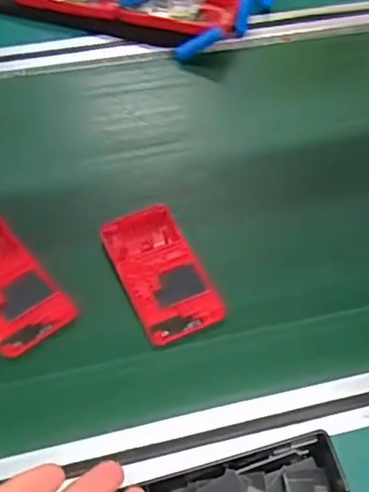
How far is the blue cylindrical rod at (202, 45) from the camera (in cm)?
61.9
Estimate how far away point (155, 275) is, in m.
0.472
